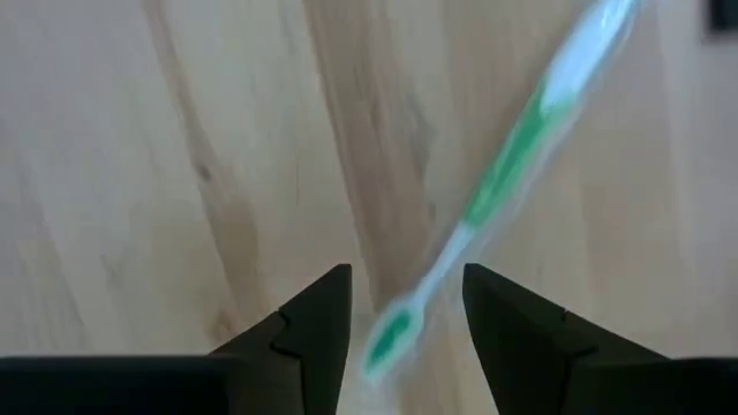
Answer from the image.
**Question:** If I want the jaws centered on the green-and-white toothbrush located at (x=496, y=183) vertically in the wrist view, how far up or down do I go? [centimetres] Answer in JSON. Positive means down.
**Answer:** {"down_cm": -1.8}

**Question:** How big is the sideways gap from the hand to the green-and-white toothbrush located at (x=496, y=183), and which way? [centimetres] Answer in JSON. Positive means right.
**Answer:** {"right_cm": 3.5}

**Question:** How far is the green-and-white toothbrush located at (x=496, y=183) in front of your fingers, counting only the direction they point? [centimetres] Answer in JSON.
**Answer:** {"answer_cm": 3.6}

